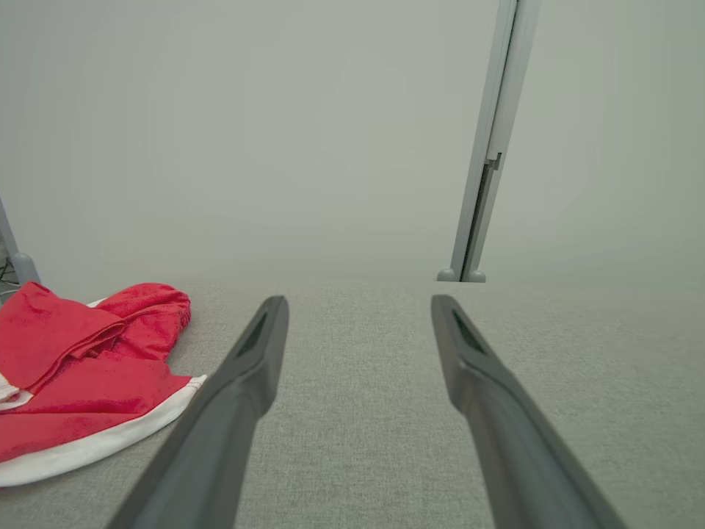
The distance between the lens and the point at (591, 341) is 14.2 inches.
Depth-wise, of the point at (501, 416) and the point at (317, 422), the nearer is the point at (501, 416).
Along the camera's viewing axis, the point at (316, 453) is 9.4 inches out.
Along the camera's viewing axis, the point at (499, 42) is 25.6 inches out.
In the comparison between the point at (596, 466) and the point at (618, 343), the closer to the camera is the point at (596, 466).
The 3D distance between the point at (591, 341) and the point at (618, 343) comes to 1.2 inches.
